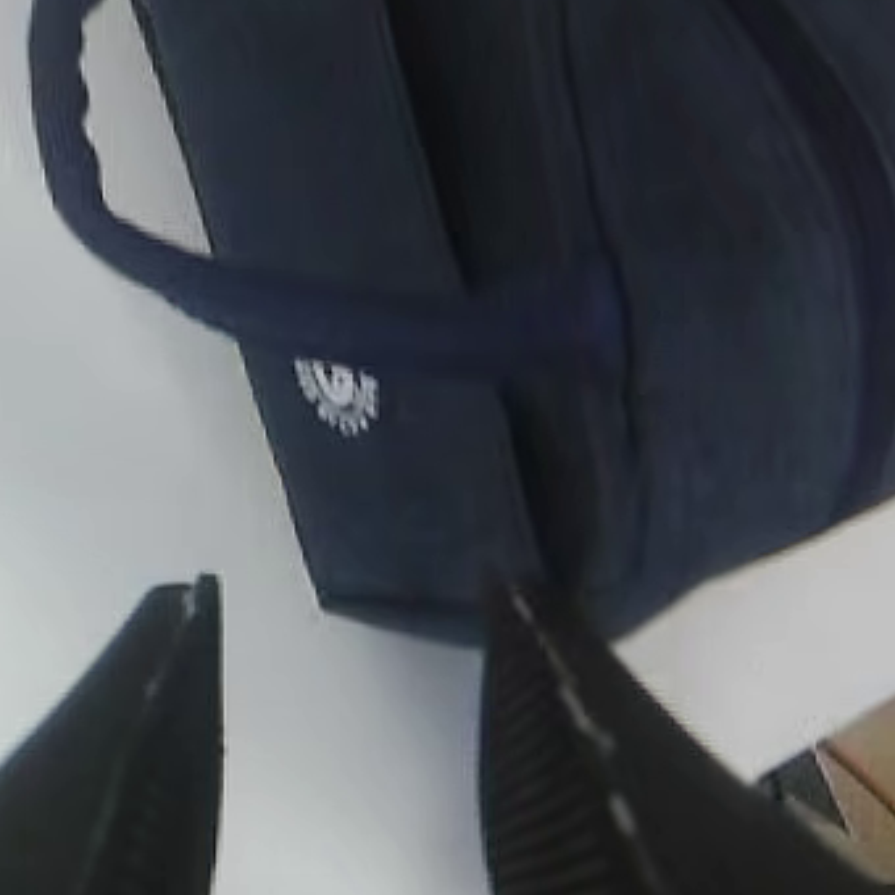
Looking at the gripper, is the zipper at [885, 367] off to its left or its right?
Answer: right
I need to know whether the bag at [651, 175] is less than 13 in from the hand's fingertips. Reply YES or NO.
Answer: YES
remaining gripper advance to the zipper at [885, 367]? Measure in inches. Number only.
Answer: 5.2
